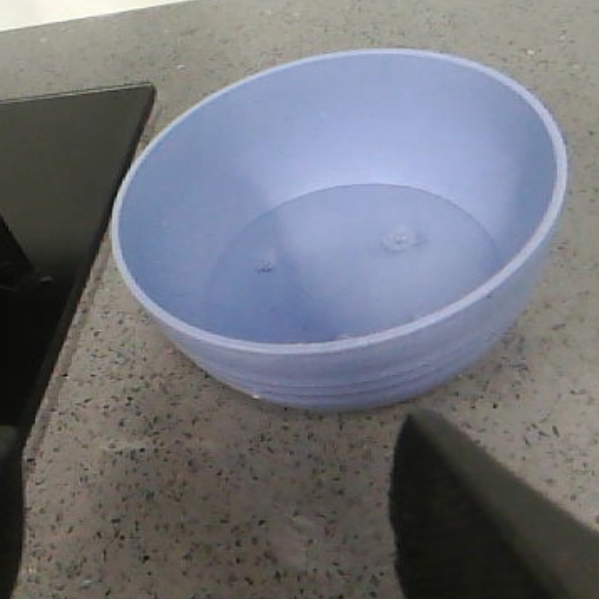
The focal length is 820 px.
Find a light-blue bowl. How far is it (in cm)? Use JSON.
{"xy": [332, 233], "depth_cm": 33.5}
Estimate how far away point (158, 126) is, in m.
0.452
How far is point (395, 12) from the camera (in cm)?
46.7
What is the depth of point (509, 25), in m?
0.429
